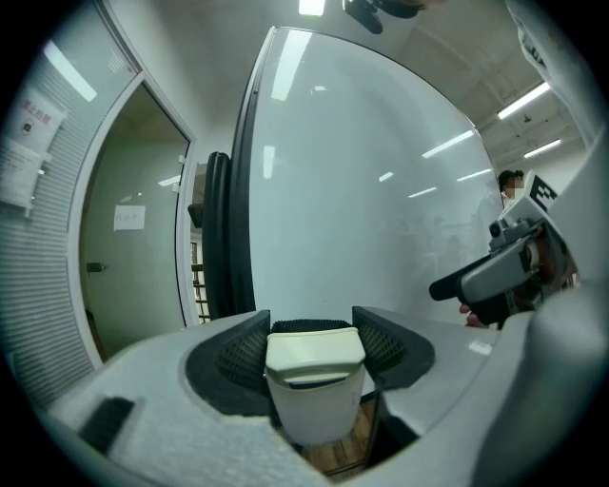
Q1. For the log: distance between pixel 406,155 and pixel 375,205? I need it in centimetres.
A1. around 12.4 centimetres

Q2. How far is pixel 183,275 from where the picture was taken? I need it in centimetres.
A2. around 107.4 centimetres

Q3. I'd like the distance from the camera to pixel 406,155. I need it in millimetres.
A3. around 178 millimetres

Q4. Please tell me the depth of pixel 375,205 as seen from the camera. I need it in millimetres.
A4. around 155 millimetres

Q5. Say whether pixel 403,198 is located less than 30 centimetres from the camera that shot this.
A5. yes

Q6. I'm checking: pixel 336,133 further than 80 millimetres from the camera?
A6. yes

